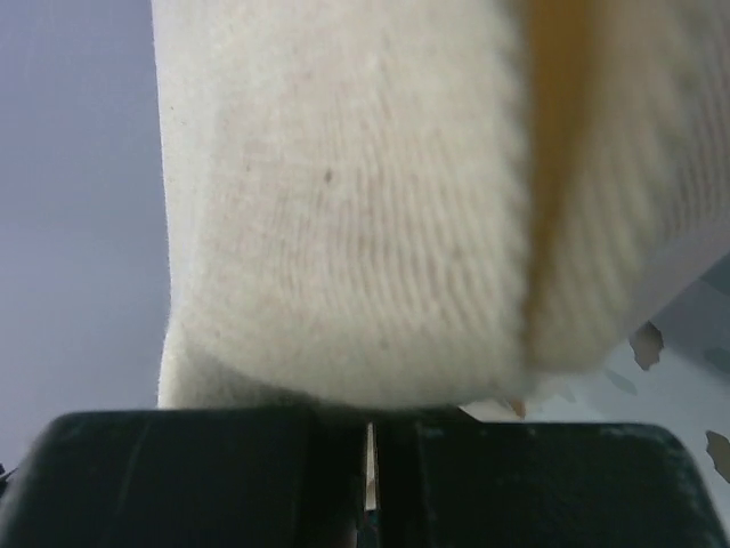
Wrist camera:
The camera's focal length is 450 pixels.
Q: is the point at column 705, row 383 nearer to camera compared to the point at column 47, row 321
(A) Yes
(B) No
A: (A) Yes
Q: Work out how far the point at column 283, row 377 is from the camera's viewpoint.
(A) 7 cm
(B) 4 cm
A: (A) 7 cm
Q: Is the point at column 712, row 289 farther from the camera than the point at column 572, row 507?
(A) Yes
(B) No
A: (A) Yes
